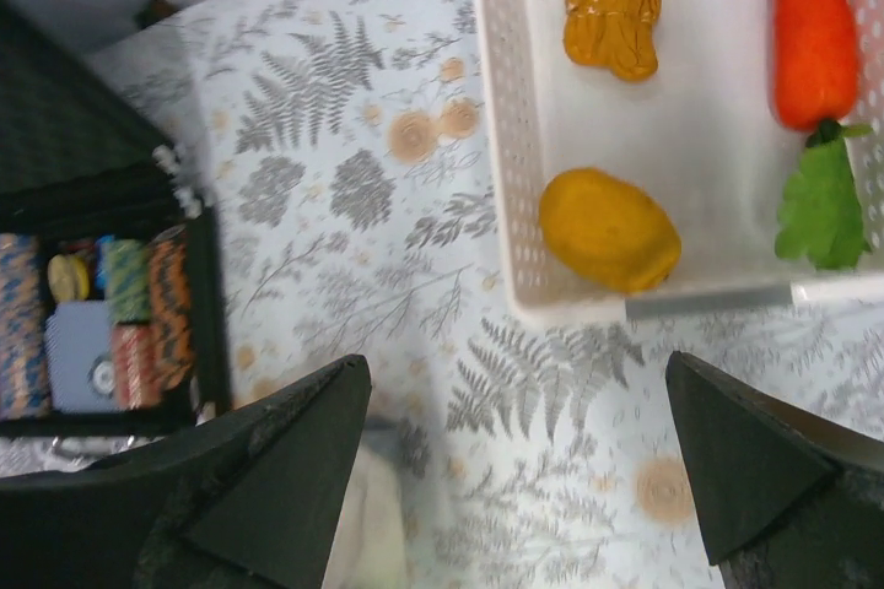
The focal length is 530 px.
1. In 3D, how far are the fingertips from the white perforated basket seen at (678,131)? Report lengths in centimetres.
I estimate 25.5 centimeters.
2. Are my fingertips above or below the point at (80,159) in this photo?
In the photo, the fingertips are below the point at (80,159).
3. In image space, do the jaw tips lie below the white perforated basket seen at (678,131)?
Yes.
